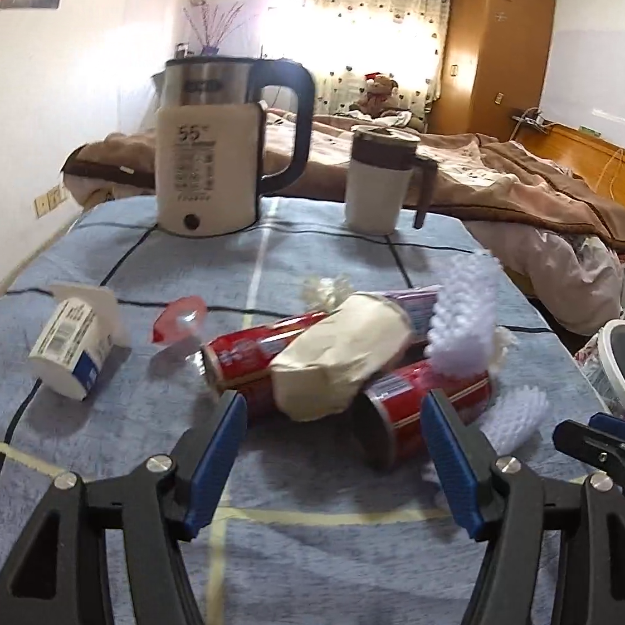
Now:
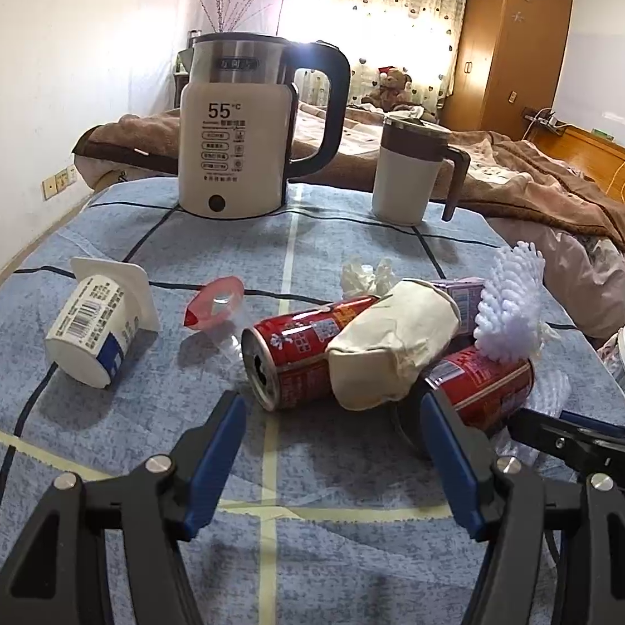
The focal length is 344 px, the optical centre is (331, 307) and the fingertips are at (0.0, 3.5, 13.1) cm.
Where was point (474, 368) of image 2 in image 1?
[423, 383]
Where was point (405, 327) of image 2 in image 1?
[343, 344]
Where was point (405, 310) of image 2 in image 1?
[347, 326]
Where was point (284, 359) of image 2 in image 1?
[232, 374]
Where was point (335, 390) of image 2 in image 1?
[279, 403]
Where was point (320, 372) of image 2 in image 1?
[266, 387]
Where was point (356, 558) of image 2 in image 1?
[300, 559]
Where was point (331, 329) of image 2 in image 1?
[278, 345]
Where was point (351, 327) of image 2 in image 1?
[295, 343]
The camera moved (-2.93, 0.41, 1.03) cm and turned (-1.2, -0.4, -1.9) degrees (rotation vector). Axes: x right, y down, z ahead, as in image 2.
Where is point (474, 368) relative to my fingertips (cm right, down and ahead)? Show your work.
Same point in image 1: (423, 383)
Lens distortion: too large to triangulate
Estimated depth: about 16.8 cm
Right of the camera: about 7.5 cm
Down from the camera: about 3.2 cm
Offset = (right, down, depth) - fingertips = (7.5, 3.2, 16.8) - (0.0, 3.5, 13.1) = (7.5, -0.3, 3.7) cm
Is that point where the fingertips would close? no
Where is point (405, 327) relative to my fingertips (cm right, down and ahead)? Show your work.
Same point in image 1: (343, 344)
Lens distortion: small
With the camera's turn undone = (343, 344) rotated by (1.2, 0.4, 1.9) degrees = (344, 337)
Parallax in x = 344 - 405 = -61 px
Pixels from centre = 344 - 331 = 13 px
Depth = (focal length * move right - pixels from centre * move ahead) / parallax = (344 * (-2.93) - 13 * 1.03) / (-61) = (-1007.92 - 13.39) / (-61) = -1021.31 / (-61) = 16.7 cm
Right of the camera = (x - centre x) * depth / focal length = (405 - 331) * 16.7 / 344 = 3.6 cm
Down from the camera = (y - centre y) * depth / focal length = (327 - 307) * 16.7 / 344 = 1.0 cm
Offset = (right, down, depth) - fingertips = (3.6, 1.0, 16.7) - (0.0, 3.5, 13.1) = (3.6, -2.5, 3.6) cm
Is that point where the fingertips would close? no
